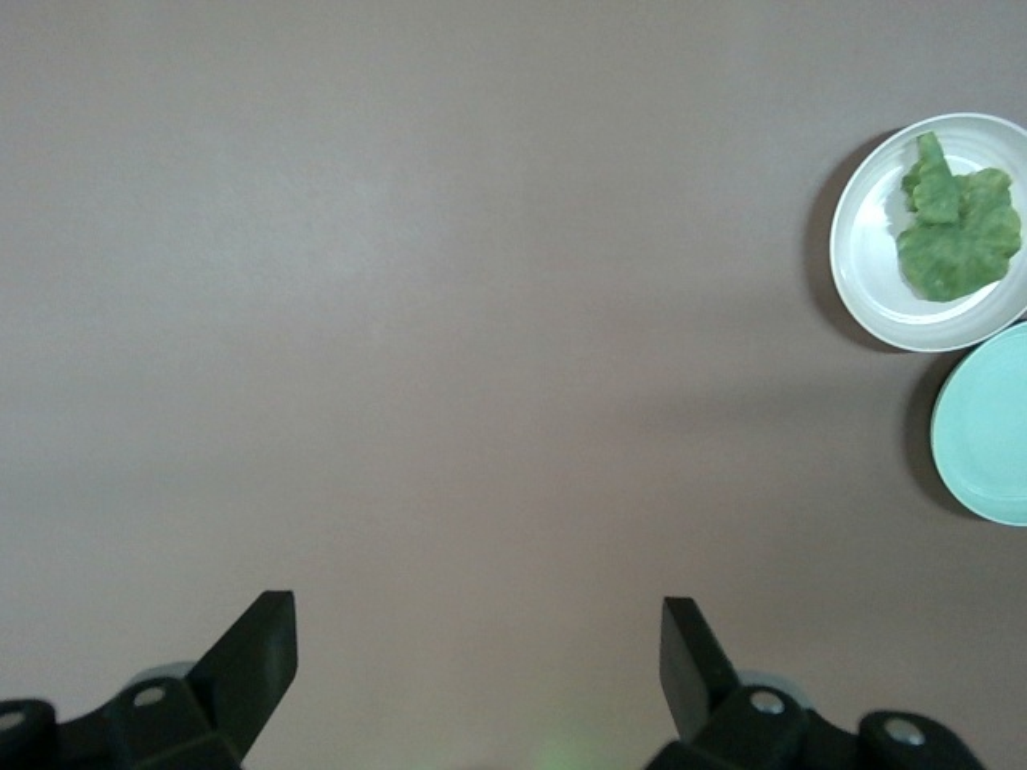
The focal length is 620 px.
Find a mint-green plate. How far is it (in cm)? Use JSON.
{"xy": [979, 425], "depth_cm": 57.5}
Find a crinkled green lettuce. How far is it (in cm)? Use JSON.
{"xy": [960, 241], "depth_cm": 53.8}
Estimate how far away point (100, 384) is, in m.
0.597
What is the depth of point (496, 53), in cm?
53.0
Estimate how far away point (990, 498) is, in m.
0.585
